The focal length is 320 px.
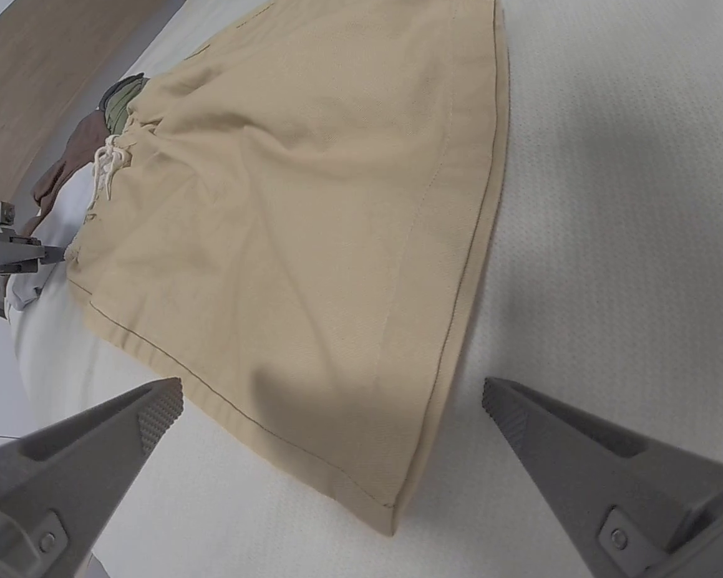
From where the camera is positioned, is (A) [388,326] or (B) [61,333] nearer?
(A) [388,326]

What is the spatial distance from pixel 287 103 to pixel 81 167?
0.494 m

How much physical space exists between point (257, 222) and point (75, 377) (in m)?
0.241

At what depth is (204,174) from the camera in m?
0.202

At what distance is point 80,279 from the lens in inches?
10.10

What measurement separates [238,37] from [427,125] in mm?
326

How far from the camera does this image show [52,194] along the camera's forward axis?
16.09 inches

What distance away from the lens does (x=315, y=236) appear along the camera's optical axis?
129mm

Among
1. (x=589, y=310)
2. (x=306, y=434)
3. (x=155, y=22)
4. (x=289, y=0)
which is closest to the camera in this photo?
(x=589, y=310)

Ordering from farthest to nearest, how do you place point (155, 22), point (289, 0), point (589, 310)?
point (155, 22) → point (289, 0) → point (589, 310)

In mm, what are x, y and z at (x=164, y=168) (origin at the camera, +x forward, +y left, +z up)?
(249, 181, 105)

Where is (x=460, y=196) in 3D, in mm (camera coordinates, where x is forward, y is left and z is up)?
(106, -34, 31)

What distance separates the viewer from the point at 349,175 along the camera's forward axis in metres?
0.130

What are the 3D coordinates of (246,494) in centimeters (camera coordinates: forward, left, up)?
(12.4, 4.6, -8.9)

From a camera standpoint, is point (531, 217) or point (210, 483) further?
point (210, 483)

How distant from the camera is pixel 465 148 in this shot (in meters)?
0.115

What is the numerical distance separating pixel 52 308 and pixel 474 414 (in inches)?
18.71

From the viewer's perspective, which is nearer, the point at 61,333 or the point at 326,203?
the point at 326,203

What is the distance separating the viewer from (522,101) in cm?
11.1

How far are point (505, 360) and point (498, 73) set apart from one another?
0.381 ft

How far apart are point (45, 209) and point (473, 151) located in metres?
0.726

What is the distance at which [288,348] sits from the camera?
0.423 feet

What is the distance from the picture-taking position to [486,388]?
0.095m
